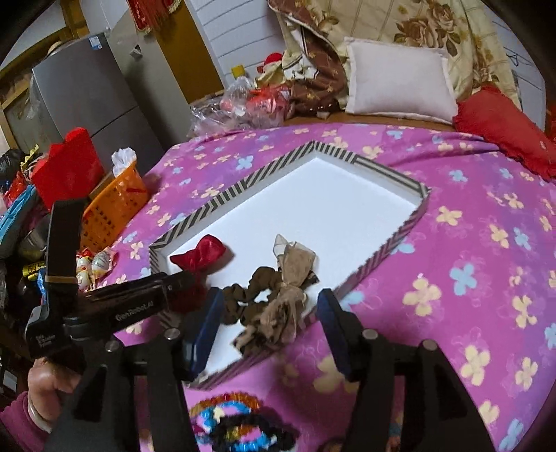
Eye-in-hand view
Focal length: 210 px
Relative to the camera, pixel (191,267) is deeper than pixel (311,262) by 5.2 centimeters.
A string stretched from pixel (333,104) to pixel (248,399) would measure 79.9 centimeters.
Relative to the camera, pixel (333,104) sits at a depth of 61.1 centimeters.
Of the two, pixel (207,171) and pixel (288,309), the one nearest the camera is pixel (288,309).
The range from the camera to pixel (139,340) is 22.6 centimeters.
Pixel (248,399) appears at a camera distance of 14.1 centimeters.
